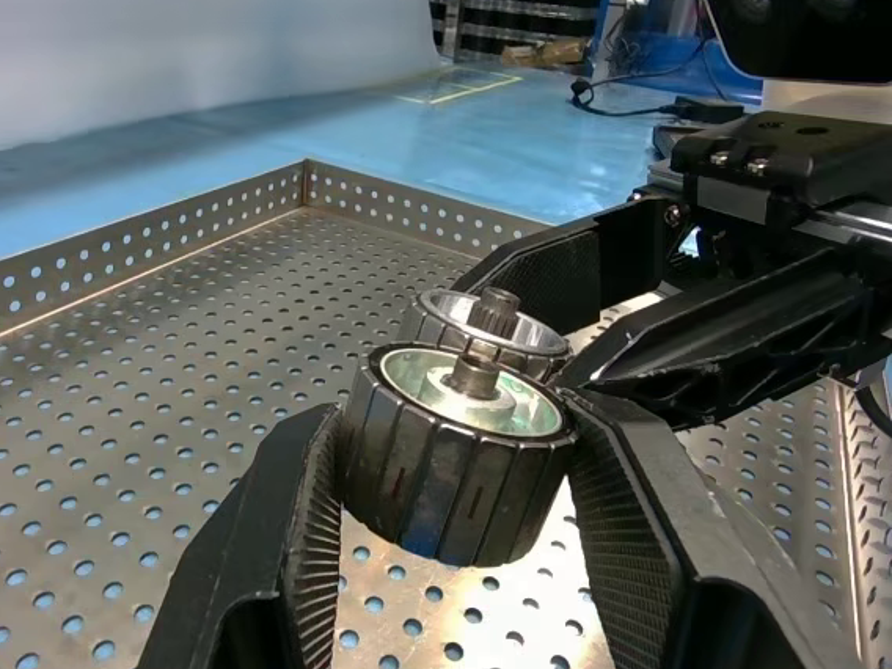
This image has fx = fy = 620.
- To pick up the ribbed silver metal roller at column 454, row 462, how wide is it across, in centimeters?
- 3.1 centimeters
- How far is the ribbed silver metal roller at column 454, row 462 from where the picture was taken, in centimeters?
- 8.1 centimeters
